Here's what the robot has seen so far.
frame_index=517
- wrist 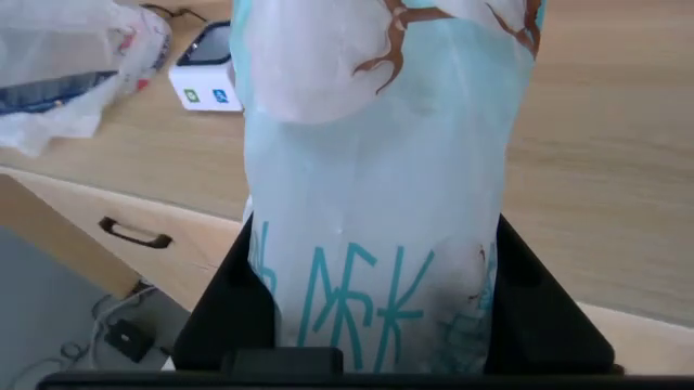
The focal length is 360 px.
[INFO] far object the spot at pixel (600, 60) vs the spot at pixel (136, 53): the spot at pixel (136, 53)
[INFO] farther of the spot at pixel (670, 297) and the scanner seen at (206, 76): the scanner seen at (206, 76)
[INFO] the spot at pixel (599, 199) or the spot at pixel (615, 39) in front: the spot at pixel (599, 199)
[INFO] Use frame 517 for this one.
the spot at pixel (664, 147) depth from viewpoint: 0.274 m
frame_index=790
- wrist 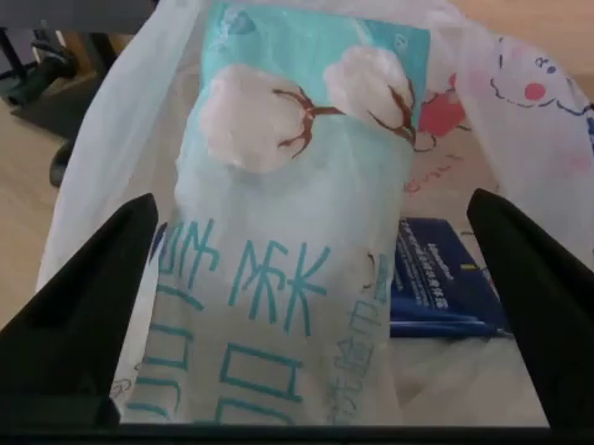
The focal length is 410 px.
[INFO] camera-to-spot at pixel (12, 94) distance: 0.621 m
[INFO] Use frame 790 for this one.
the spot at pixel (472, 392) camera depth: 0.161 m
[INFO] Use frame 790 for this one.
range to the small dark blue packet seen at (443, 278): 0.203 m
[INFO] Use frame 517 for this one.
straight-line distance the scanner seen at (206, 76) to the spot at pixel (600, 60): 0.406 m
